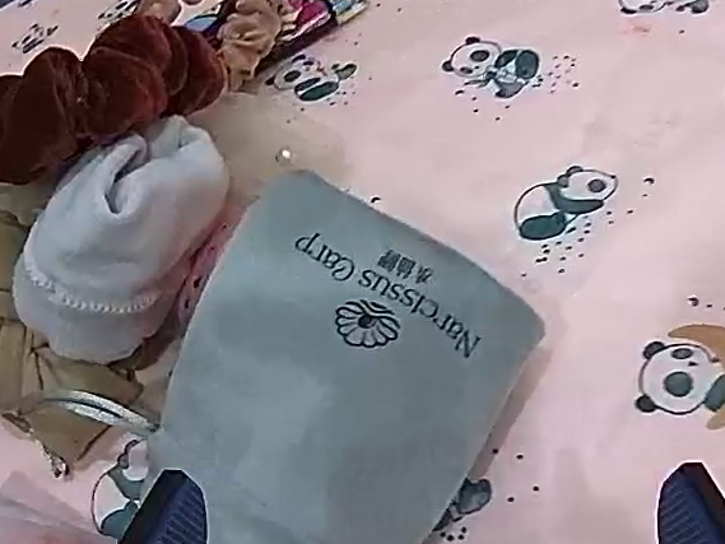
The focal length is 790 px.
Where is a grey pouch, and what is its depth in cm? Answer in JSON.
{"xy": [345, 410], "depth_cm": 16.6}
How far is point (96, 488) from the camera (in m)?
0.205
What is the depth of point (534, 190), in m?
0.233
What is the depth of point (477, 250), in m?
0.224
